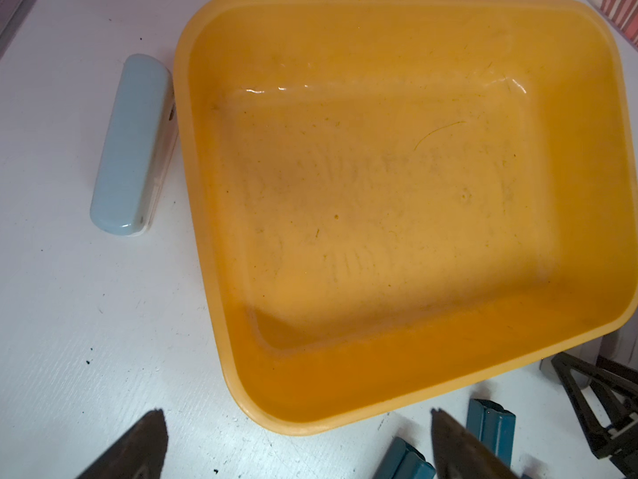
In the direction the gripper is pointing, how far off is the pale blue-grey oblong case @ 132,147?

approximately 12.9cm

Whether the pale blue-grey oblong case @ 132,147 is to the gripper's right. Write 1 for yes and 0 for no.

0

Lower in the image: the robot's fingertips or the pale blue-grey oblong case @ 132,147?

the robot's fingertips

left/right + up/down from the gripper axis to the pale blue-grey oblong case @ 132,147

left 9.8cm and up 6.4cm

